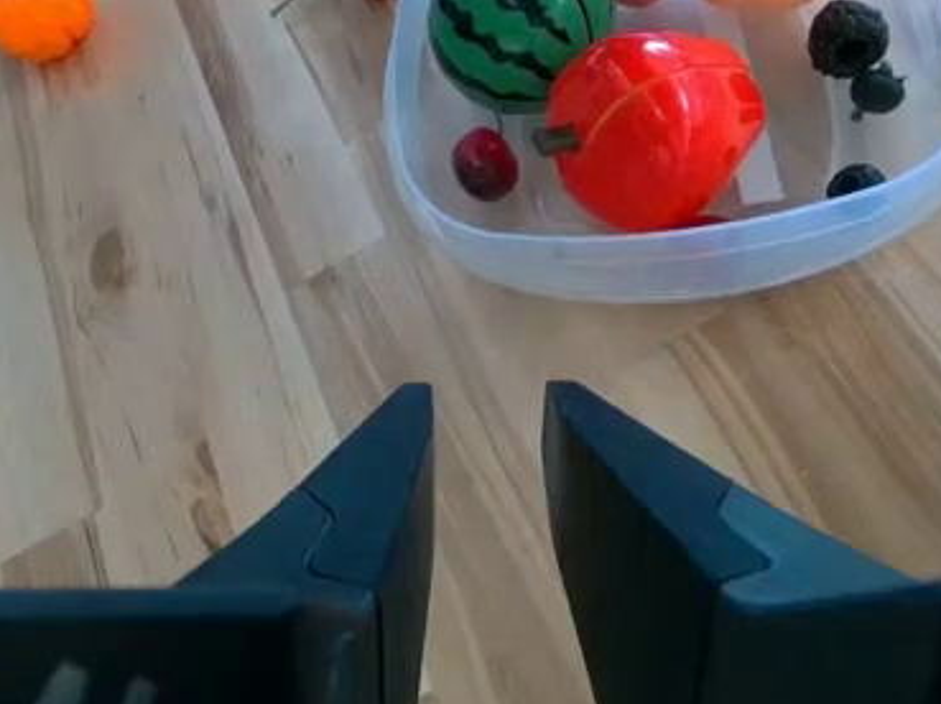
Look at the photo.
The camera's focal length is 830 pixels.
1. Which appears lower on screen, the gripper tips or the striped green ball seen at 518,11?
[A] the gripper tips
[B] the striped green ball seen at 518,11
A
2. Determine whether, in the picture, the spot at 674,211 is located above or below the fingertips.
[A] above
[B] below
A
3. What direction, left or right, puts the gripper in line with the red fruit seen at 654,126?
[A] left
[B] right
B
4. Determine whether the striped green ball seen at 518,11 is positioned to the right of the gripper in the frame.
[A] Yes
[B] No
A
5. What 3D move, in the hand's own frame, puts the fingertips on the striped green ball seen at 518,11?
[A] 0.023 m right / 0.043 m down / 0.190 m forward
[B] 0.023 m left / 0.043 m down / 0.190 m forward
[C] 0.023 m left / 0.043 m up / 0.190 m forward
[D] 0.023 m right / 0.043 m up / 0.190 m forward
D
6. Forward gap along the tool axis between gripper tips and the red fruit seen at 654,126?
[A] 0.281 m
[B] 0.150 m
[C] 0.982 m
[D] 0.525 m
B
